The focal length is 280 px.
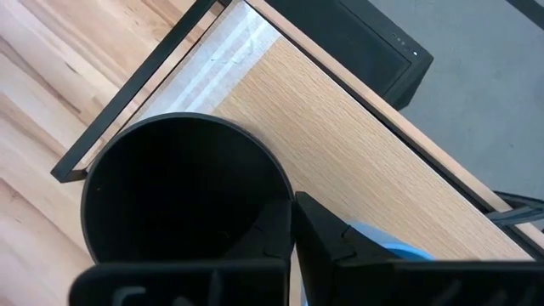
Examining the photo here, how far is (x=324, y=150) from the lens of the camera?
0.226m

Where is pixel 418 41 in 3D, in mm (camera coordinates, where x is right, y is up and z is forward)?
(625, 481, 1155)

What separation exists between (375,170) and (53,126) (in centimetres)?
42.9

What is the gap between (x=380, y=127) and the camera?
224mm

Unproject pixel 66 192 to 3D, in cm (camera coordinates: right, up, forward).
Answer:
(-28.8, -5.3, 38.6)

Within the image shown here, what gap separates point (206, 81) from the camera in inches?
8.99

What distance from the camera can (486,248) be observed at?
0.221m

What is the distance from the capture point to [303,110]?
0.742 feet

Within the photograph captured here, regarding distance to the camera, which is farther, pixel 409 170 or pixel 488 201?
pixel 488 201

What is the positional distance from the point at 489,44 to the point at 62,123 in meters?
1.483

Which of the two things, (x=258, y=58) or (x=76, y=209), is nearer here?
(x=258, y=58)

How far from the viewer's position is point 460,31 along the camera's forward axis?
1146mm

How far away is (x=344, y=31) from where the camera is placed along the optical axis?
0.709 metres

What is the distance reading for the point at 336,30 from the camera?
710 mm

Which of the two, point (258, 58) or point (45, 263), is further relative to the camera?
point (45, 263)

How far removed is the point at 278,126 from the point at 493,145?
1302 mm

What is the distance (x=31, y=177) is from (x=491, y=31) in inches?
61.76
